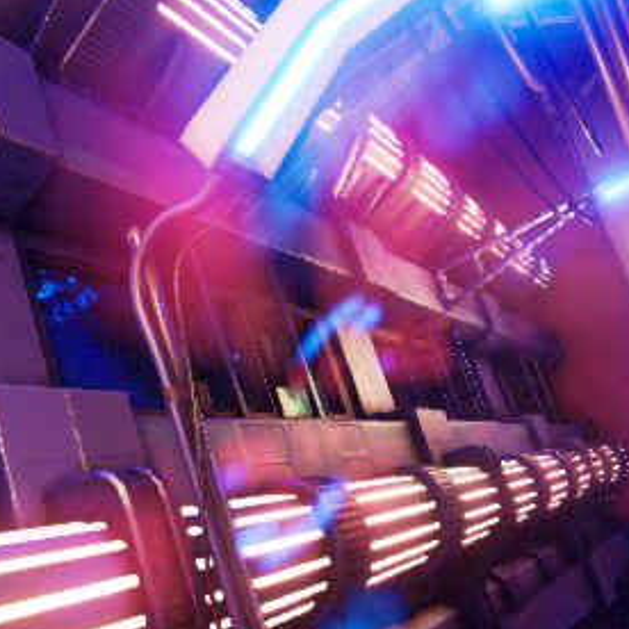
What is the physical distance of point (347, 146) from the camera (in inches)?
342

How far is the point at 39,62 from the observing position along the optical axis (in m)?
5.85

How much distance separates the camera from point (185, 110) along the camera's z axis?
7.07 meters

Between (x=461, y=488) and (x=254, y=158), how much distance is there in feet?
14.3

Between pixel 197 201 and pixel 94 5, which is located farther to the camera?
pixel 94 5

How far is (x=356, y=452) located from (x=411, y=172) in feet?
16.3

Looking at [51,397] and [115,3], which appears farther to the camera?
[115,3]

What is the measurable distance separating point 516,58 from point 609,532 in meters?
10.5

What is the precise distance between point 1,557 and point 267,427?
2899 mm

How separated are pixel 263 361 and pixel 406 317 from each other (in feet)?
11.9

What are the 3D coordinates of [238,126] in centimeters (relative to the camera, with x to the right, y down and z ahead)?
(-27, -65, 273)

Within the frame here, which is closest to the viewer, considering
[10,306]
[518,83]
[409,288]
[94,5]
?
[10,306]

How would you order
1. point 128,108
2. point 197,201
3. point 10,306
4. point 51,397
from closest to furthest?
point 197,201
point 51,397
point 10,306
point 128,108

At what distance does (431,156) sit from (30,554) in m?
14.7

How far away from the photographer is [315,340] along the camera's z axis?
8055mm

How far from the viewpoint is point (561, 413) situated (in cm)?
1675

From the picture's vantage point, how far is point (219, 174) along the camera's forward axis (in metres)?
2.80

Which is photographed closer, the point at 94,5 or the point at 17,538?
the point at 17,538

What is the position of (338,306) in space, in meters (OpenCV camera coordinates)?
(0.27, -0.03, 8.18)

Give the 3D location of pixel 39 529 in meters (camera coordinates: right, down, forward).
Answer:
(-1.12, 0.89, 2.88)

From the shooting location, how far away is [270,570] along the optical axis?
3.66 m

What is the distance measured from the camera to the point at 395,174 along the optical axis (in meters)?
10.00

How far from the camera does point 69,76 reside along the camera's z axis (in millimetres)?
5940
